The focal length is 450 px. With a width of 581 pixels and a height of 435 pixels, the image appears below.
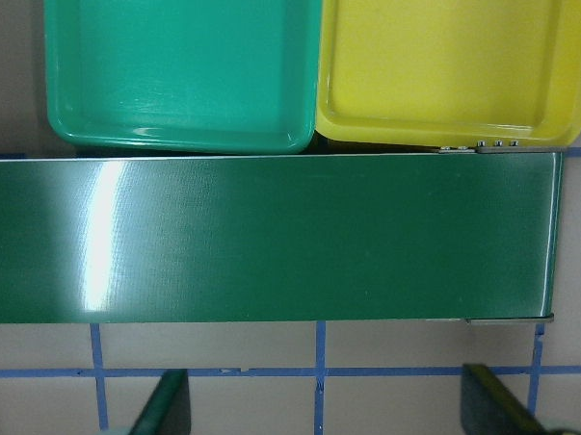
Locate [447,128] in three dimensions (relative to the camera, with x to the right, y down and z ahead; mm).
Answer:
(150, -85, 429)

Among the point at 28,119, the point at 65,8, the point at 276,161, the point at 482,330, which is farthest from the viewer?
the point at 482,330

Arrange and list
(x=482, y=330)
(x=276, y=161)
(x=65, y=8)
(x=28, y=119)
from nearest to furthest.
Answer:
(x=276, y=161) → (x=65, y=8) → (x=28, y=119) → (x=482, y=330)

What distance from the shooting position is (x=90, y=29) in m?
0.42

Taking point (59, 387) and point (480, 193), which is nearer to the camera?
point (480, 193)

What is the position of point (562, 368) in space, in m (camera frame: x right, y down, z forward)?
(0.301, 0.167, 0.495)

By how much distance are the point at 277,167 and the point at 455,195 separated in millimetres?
156

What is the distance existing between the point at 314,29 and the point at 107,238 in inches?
10.30

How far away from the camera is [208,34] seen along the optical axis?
0.43 meters

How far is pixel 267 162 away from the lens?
0.38 metres

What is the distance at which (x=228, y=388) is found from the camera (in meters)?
0.50

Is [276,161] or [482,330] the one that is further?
[482,330]

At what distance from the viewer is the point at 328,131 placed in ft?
1.37

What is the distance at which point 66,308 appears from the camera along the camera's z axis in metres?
0.41

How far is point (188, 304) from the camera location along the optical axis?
1.331 feet

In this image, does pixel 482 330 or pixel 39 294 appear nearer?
pixel 39 294

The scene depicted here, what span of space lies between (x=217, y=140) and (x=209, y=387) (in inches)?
10.77

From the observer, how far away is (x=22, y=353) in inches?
19.35

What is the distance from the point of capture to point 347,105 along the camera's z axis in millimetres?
440

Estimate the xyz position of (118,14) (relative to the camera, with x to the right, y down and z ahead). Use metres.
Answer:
(-0.163, -0.193, 0.423)

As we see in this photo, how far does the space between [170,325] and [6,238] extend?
0.18m

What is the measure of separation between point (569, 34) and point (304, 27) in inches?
9.80

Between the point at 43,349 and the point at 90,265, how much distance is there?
165 mm
